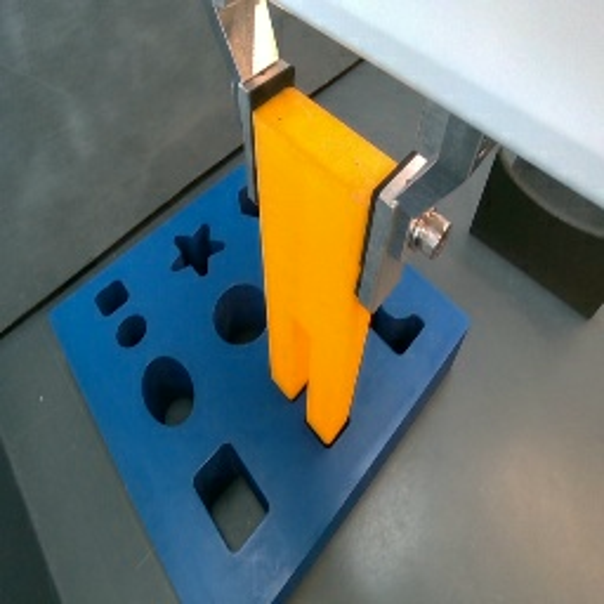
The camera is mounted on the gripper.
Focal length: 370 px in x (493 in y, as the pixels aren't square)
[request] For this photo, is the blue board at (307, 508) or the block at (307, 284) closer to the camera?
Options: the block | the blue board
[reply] the block
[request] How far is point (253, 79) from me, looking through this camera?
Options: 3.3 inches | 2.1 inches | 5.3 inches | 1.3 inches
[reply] 5.3 inches
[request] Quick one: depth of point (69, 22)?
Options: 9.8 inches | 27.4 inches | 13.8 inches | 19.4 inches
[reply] 13.8 inches
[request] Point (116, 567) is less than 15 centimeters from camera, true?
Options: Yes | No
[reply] No
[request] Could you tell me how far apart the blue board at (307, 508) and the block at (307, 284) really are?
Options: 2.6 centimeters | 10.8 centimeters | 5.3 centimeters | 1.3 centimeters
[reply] 10.8 centimeters
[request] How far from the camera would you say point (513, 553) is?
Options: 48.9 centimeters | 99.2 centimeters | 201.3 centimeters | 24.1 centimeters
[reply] 24.1 centimeters
